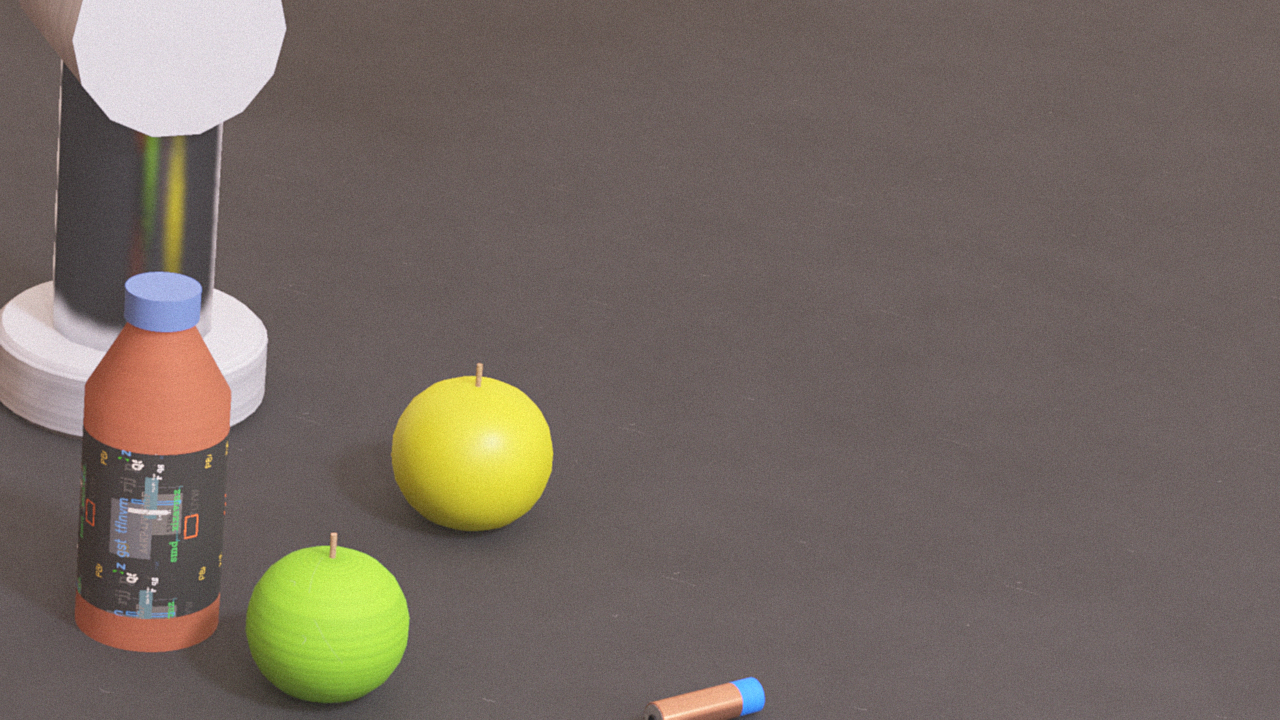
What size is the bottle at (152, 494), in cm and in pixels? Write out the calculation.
Physical size ≈ 15.5 cm
Endpoints: (145, 651), (163, 272)
Size in pixels = √((163 - 145)² + (651 - 272)²) = 379 px
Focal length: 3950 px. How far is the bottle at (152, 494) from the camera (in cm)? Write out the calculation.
Distance from the camera = focal length · physical size / size in pixels = 3950 · 15.5 / 379 = 161.5 cm
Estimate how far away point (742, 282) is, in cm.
202.4
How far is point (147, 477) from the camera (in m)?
1.57
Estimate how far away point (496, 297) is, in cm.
197.5
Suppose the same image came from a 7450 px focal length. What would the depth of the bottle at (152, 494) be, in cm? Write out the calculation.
Distance from the camera = focal length · physical size / size in pixels = 7450 · 15.5 / 379 = 304.7 cm
